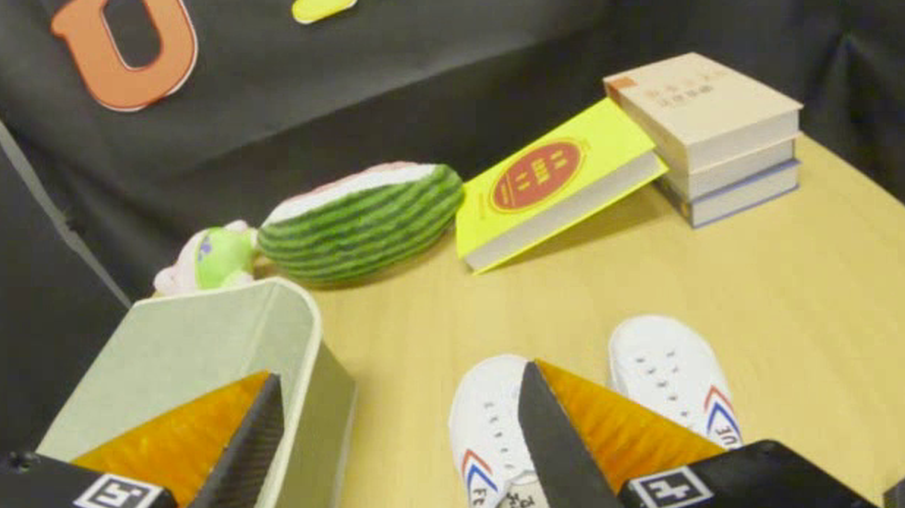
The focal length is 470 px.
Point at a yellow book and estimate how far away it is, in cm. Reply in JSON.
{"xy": [551, 185], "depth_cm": 56.4}
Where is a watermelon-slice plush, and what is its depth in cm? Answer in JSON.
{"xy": [360, 218], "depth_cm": 59.1}
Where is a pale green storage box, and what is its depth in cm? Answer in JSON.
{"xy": [185, 357], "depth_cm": 48.8}
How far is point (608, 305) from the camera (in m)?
0.458
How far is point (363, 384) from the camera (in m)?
0.468
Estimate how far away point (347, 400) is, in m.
0.434
